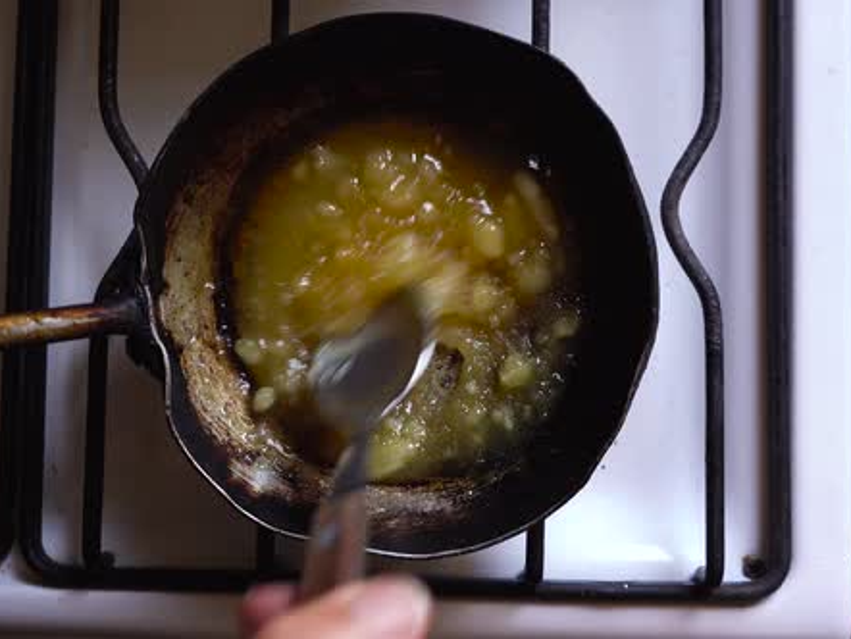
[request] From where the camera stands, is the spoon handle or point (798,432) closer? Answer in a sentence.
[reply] Measured from the camera, the closer of the spoon handle and point (798,432) is the spoon handle.
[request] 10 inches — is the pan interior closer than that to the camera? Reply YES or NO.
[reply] NO
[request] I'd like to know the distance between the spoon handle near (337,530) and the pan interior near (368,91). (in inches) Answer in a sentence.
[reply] The spoon handle near (337,530) and the pan interior near (368,91) sit about 8.4 inches from each other.
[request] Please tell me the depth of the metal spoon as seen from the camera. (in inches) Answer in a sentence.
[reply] Relative to the camera, the metal spoon sits at a depth of 23.1 inches.
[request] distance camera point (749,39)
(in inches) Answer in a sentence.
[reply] Looking through the camera, point (749,39) is about 24.1 inches away.
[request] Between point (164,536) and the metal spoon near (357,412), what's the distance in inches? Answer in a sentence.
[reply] Point (164,536) and the metal spoon near (357,412) sit about 3.8 inches from each other.
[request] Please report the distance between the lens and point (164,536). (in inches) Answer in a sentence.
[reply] Looking through the camera, point (164,536) is about 24.3 inches away.
